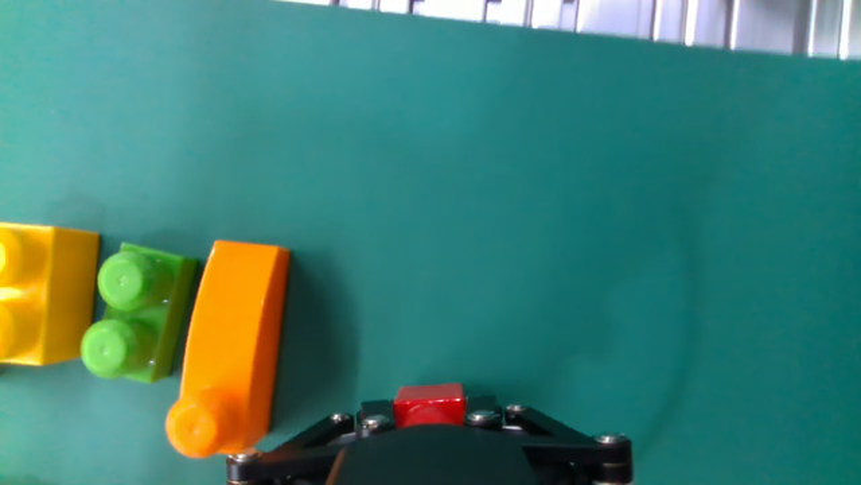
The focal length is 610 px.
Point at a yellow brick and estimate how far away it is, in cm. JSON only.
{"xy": [49, 255], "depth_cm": 27.7}
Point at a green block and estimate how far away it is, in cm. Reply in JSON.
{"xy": [144, 275], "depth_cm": 27.4}
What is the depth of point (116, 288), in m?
0.27
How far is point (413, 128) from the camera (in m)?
0.31
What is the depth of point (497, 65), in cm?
31.4
